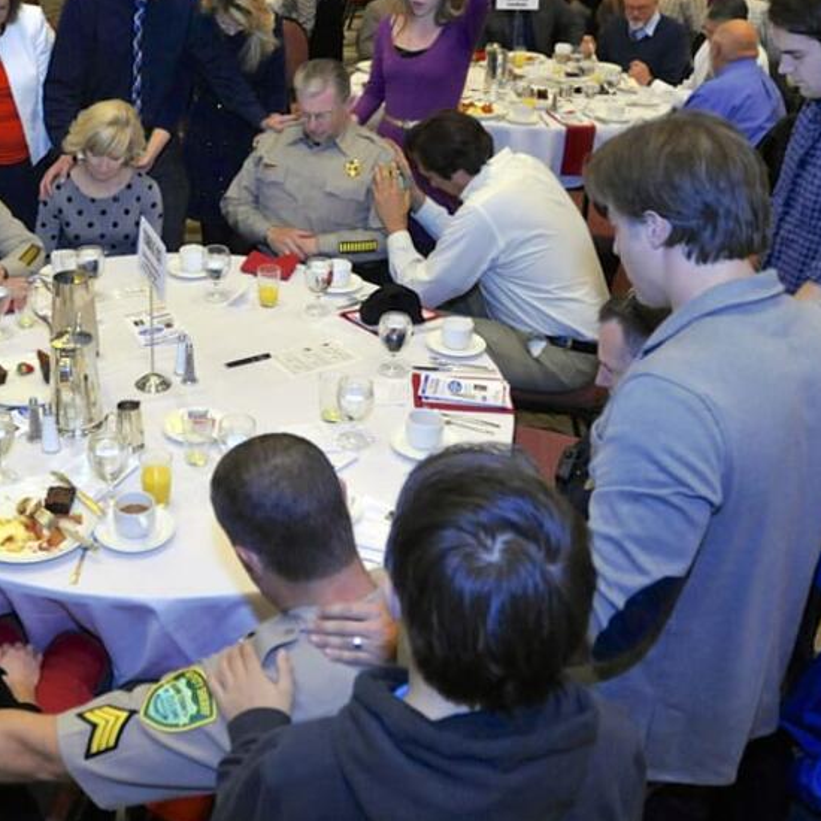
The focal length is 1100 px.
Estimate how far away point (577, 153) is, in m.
6.008
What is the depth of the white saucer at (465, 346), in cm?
330.7
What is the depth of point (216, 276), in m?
3.843
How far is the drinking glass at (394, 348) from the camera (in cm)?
321.1
